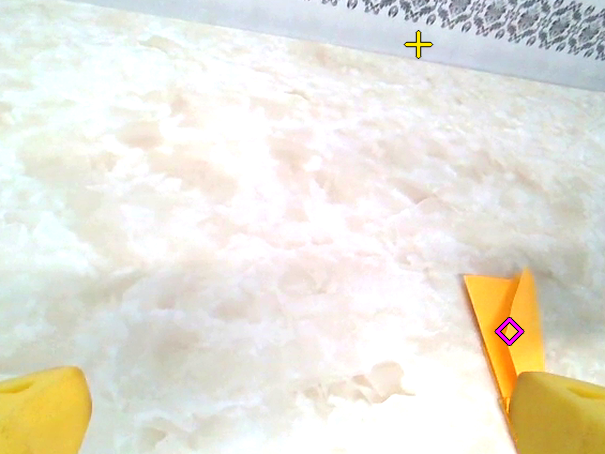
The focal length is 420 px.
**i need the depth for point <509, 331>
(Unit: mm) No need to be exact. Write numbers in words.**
Three hundred eighteen millimetres.

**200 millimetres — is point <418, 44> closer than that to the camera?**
No.

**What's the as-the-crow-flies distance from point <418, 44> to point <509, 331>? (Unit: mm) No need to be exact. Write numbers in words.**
Four hundred forty-three millimetres.

